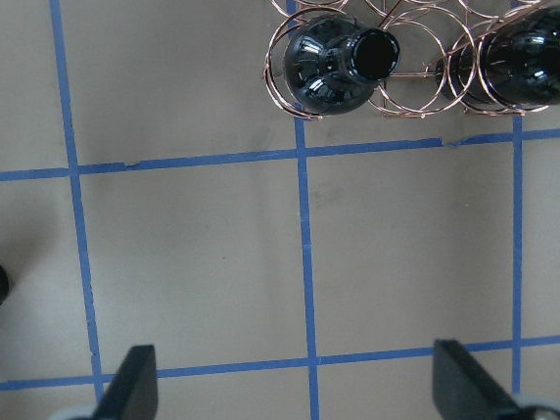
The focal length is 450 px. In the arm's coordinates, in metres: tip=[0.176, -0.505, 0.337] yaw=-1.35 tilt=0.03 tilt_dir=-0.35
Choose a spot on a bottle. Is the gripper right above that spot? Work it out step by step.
Bottle: at (321, 58)
Spot straight below the gripper: (264, 218)
Error right in the image ≈ 0.035 m
Error up in the image ≈ 0.134 m
Image right, in the arm's axes = (cos(yaw), sin(yaw)) = (cos(-1.35), sin(-1.35)) = (0.219, -0.976)
Image up, in the arm's axes = (-sin(yaw), cos(yaw)) = (0.976, 0.219)
Move = error right * image right + error up * image up = 0.035 * (0.219, -0.976) + 0.134 * (0.976, 0.219) = (0.138, -0.005) m
Goal = tip + move = (0.176, -0.505) + (0.138, -0.005) = (0.314, -0.510) m
Length of the move = sqrt(0.138^2 + (-0.005)^2) = 0.138 m
Lined up (within 0.02 m)? 0.138 >= 0.02, so no
